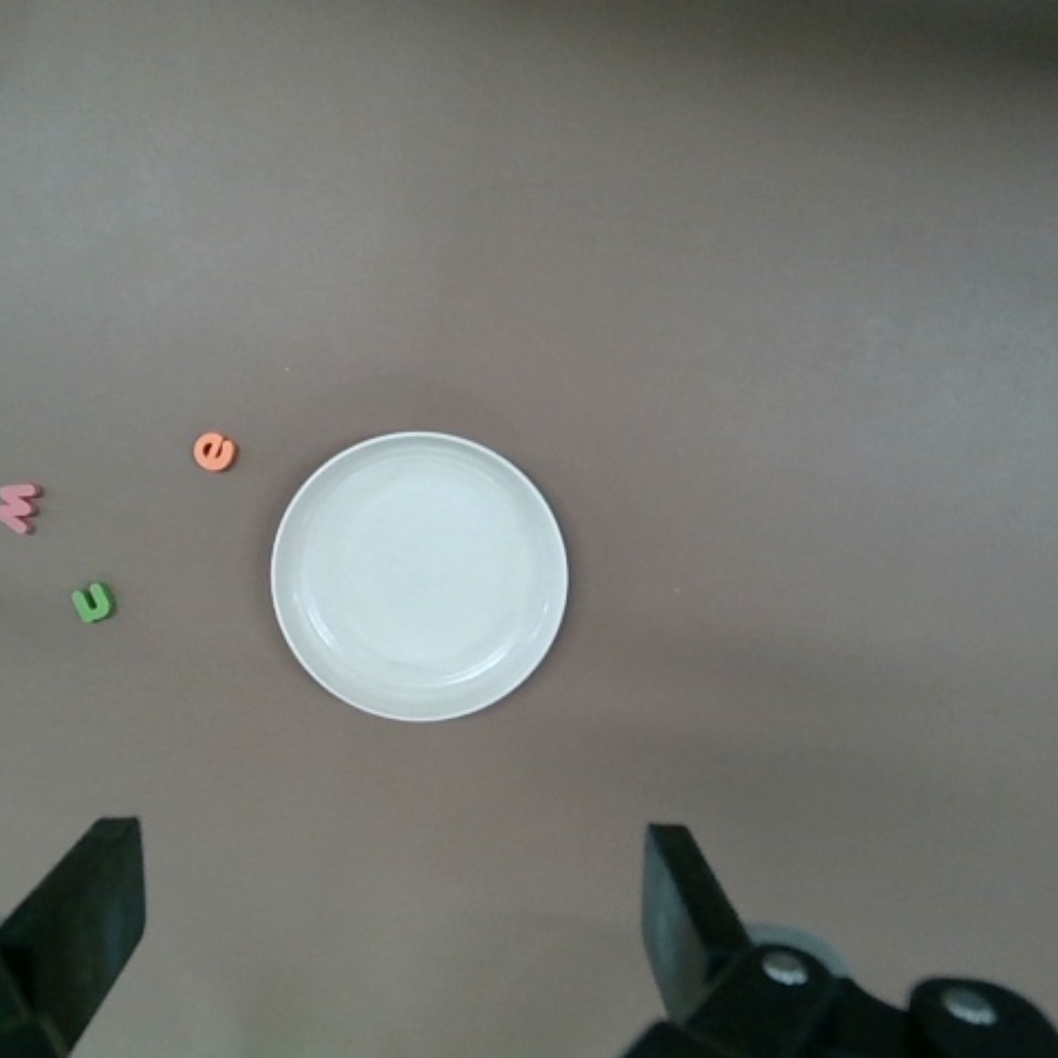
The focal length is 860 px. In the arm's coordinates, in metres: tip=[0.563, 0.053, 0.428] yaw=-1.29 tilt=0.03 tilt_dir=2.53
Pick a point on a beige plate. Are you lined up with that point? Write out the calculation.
Beige plate: at (419, 576)
Where the gripper would land: (451, 535)
Gap right in the image ≈ -0.022 m
Gap up in the image ≈ -0.028 m
Image right, in the arm's axes = (cos(yaw), sin(yaw)) = (cos(-1.29), sin(-1.29)) = (0.277, -0.961)
Image up, in the arm's axes = (-sin(yaw), cos(yaw)) = (0.961, 0.277)
Move = gap right * image right + gap up * image up = -0.022 * (0.277, -0.961) + (-0.028) * (0.961, 0.277) = (-0.033, 0.013) m
Goal = tip + move = (0.563, 0.053) + (-0.033, 0.013) = (0.530, 0.066) m
Length of the move = sqrt((-0.033)^2 + 0.013^2) = 0.035 m
Lined up (within 0.02 m)? 0.035 >= 0.02, so no
